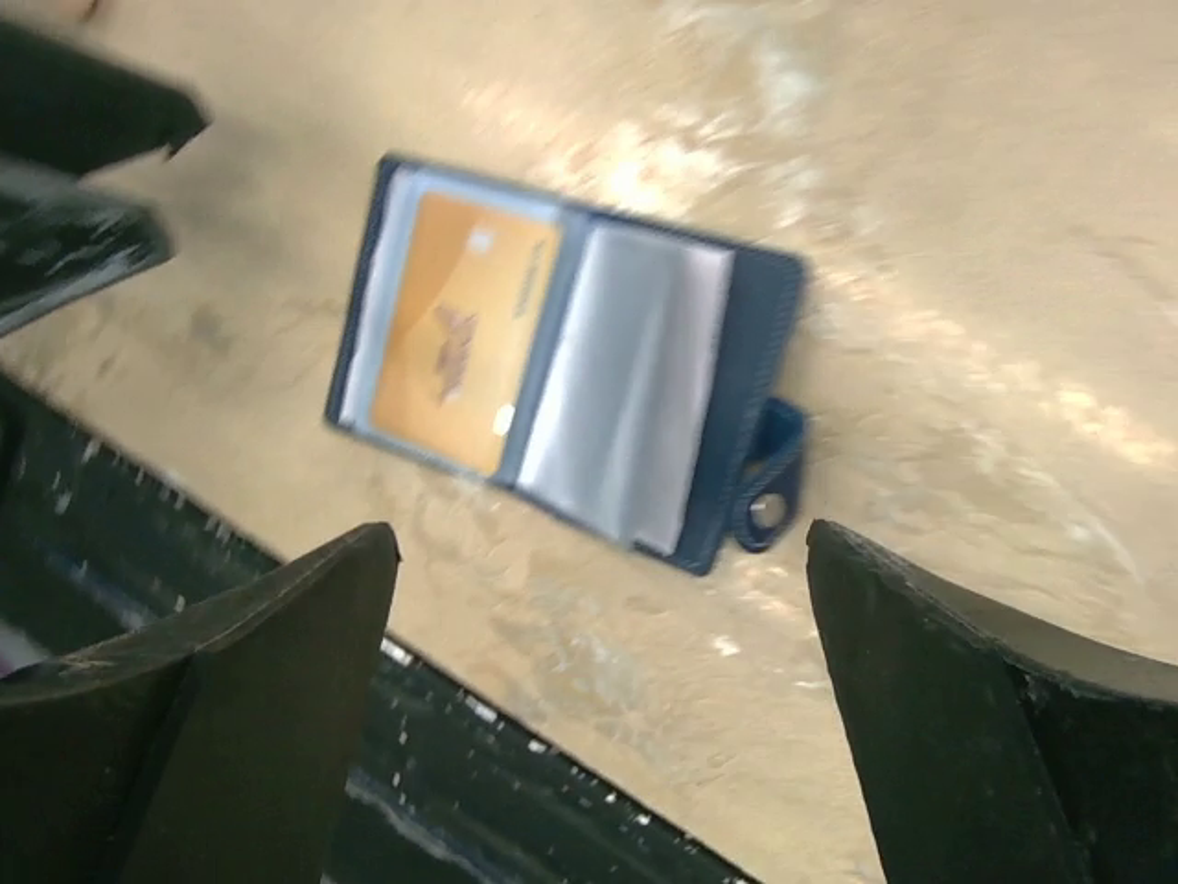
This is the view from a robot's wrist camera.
Find the distance between the gold credit card at (481, 262) and the blue card holder at (746, 479).
=> 111 mm.
From this vantage point, how far off is the blue card holder at (746, 479)?
=> 220 mm.
What does the gold credit card at (481, 262) measure lengthwise?
=> 84 mm.
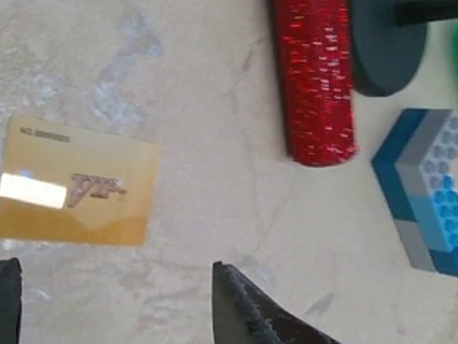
From this vantage point, how far off is the gold VIP card at (75, 184)?
=> 269 mm.
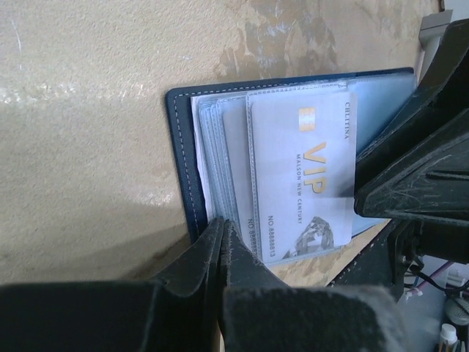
From this vantage point, how far off is the protruding VIP card at (305, 132)?
=> 137 mm.
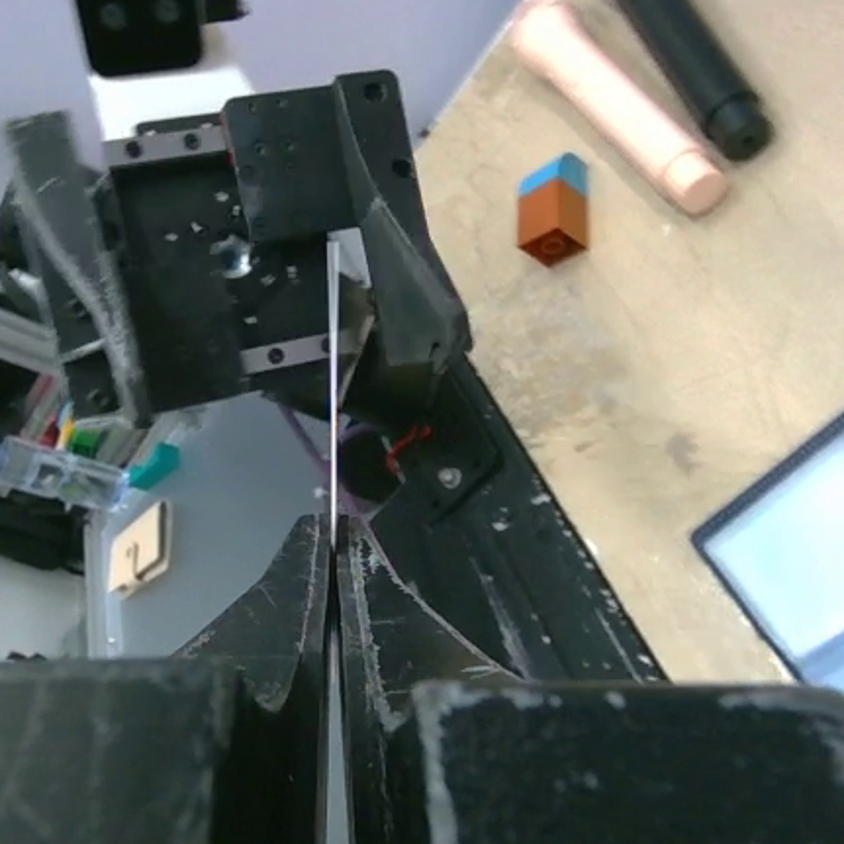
From this vantage point, how far off is the orange-and-blue block at (555, 192)?
=> 468 mm.
